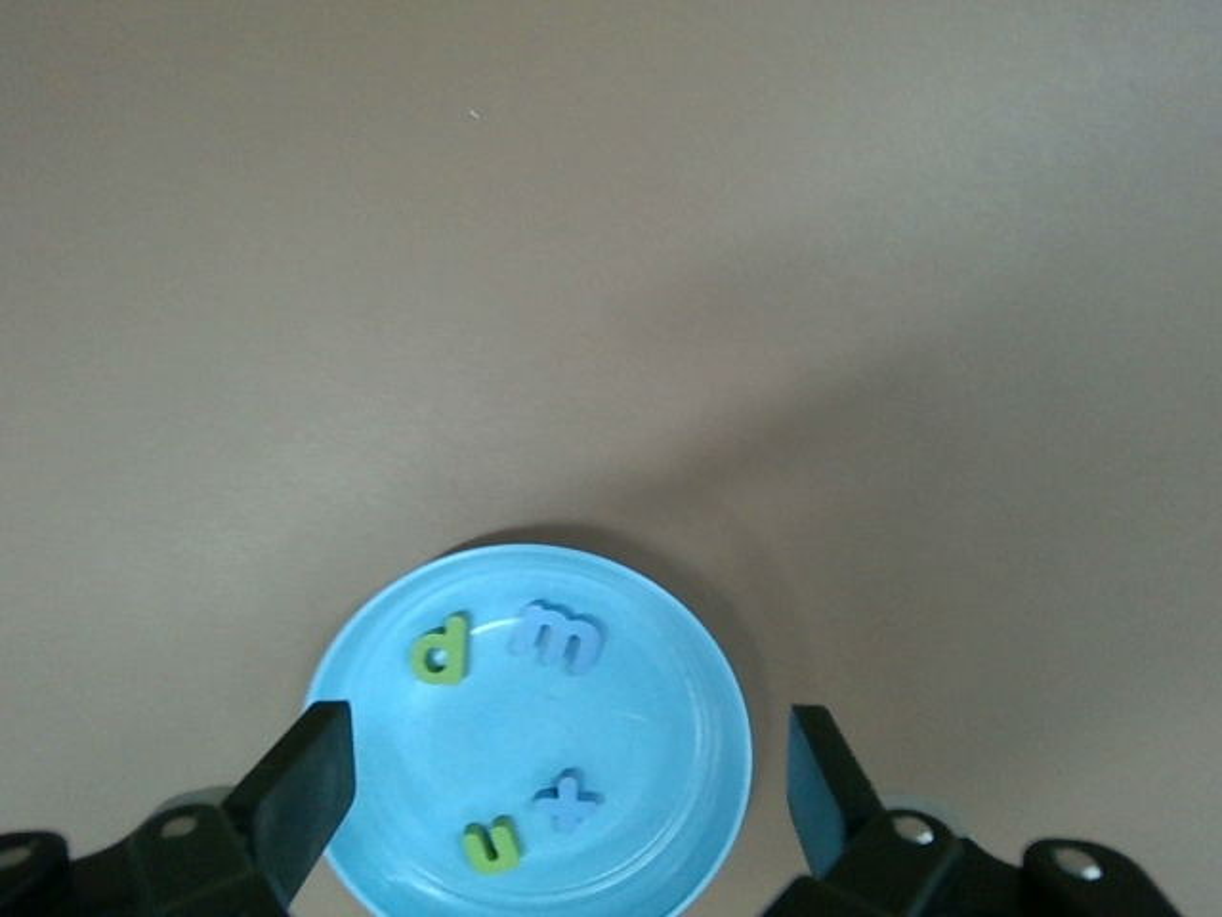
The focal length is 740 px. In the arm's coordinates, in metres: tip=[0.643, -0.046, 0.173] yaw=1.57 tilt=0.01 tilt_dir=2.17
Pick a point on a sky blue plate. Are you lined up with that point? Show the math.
Sky blue plate: pixel (558, 772)
Spot straight below the gripper: (590, 578)
Gap right in the picture ≈ -0.019 m
Gap up in the picture ≈ -0.097 m
Picture right, in the arm's axes = (cos(yaw), sin(yaw)) = (cos(1.57), sin(1.57)) = (0.001, 1.000)
Picture up, in the arm's axes = (-sin(yaw), cos(yaw)) = (-1.000, 0.001)
Move = gap right * picture right + gap up * picture up = -0.019 * (0.001, 1.000) + (-0.097) * (-1.000, 0.001) = (0.097, -0.019) m
Goal = tip + move = (0.643, -0.046) + (0.097, -0.019) = (0.740, -0.065) m
Distance to move = sqrt(0.097^2 + (-0.019)^2) = 0.099 m
Lined up (within 0.02 m)? 0.099 >= 0.02, so no
